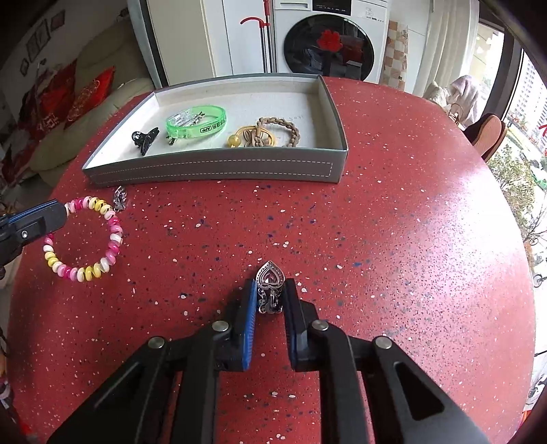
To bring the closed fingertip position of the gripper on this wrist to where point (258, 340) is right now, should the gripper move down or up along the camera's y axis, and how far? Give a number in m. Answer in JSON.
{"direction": "down", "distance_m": 0.029}

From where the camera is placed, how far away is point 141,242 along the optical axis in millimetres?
158

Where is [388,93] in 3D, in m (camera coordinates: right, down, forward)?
(0.242, -0.282, 0.301)

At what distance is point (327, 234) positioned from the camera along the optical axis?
15.2 centimetres

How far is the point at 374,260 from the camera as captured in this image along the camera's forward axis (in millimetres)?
138

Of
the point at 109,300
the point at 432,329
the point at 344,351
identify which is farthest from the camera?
the point at 109,300

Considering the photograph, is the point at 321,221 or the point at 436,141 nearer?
the point at 321,221

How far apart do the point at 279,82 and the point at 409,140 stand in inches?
8.36

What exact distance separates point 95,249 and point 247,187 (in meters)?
0.165

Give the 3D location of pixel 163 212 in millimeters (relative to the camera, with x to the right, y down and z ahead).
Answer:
(-93, -19, 172)

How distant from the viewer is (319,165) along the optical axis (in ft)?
0.523

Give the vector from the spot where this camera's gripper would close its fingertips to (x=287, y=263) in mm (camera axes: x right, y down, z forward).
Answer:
(12, -16, 13)

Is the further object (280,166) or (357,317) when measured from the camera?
(280,166)

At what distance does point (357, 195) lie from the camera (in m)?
0.169

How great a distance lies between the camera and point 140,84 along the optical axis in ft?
2.338

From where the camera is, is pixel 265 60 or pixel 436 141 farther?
pixel 265 60

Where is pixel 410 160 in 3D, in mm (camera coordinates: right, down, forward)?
(166, -85, 193)

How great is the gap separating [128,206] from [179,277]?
10.8 centimetres

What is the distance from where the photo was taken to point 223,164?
16.8 centimetres

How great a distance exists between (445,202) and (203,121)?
305 millimetres

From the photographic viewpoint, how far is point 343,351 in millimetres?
62

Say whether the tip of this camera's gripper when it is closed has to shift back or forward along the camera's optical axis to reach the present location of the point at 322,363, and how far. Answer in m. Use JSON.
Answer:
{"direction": "back", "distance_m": 0.065}

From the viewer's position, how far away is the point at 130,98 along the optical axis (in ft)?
2.138

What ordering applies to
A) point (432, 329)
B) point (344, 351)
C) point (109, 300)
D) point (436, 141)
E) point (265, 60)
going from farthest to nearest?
point (265, 60) → point (436, 141) → point (109, 300) → point (432, 329) → point (344, 351)

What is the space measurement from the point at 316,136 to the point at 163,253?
0.627ft

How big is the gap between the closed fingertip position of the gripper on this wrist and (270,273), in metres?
0.012

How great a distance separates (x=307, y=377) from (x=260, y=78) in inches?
14.55
